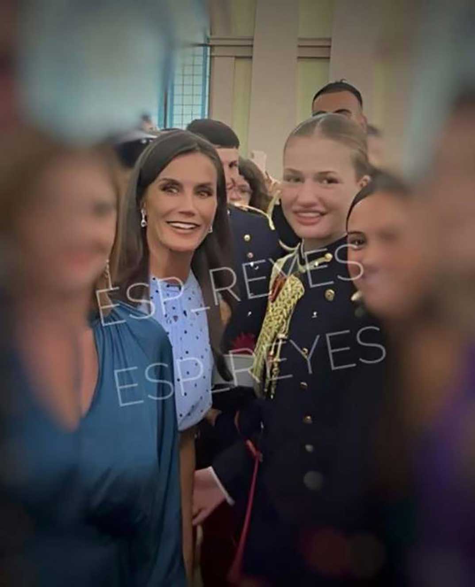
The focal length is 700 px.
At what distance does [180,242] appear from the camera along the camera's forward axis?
808 mm

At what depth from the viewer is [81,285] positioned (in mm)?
813

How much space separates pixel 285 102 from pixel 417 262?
233 mm

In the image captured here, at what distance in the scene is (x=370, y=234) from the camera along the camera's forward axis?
77cm

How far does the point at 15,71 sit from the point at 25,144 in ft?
0.26

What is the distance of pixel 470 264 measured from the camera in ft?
2.46

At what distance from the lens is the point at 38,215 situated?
2.61 feet

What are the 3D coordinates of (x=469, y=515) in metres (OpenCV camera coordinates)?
(0.26, 0.25, 0.78)

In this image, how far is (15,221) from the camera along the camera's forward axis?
2.62ft

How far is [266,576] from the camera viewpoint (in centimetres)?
86

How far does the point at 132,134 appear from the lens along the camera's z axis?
791mm

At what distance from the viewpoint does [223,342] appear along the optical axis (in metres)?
0.83

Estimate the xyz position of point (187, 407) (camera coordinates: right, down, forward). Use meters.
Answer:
(-0.06, 0.14, 0.84)

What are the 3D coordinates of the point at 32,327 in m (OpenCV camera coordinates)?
(-0.24, 0.04, 0.82)

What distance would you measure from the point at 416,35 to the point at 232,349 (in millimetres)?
399

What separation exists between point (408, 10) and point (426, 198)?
198 millimetres

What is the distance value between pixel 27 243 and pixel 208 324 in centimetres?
23

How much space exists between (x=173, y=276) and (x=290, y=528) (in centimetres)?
33
